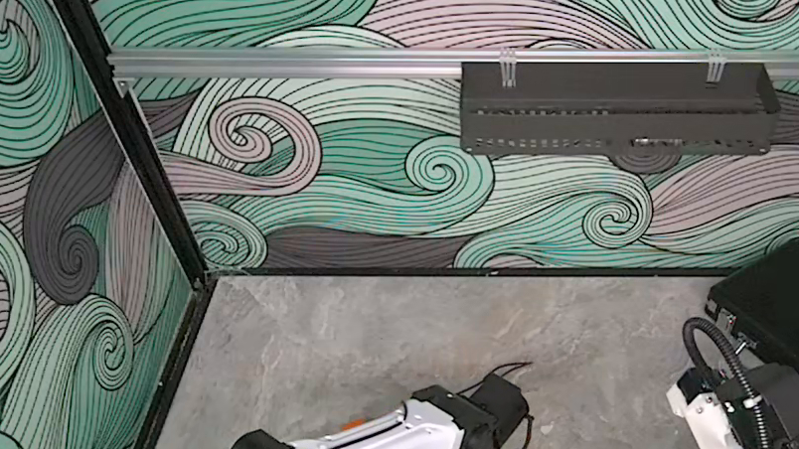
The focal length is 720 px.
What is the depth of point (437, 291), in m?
1.220
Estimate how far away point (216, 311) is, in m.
1.185
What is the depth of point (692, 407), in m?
0.695
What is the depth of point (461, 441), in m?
0.670
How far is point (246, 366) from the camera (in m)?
1.115
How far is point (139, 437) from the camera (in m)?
1.087
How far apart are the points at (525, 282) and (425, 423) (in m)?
0.626
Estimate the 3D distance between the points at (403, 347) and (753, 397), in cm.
67.4
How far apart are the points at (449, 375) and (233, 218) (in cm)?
46.0
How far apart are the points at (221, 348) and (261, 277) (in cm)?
16.4
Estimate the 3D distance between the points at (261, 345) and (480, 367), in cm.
35.0
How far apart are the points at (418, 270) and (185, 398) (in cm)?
43.1
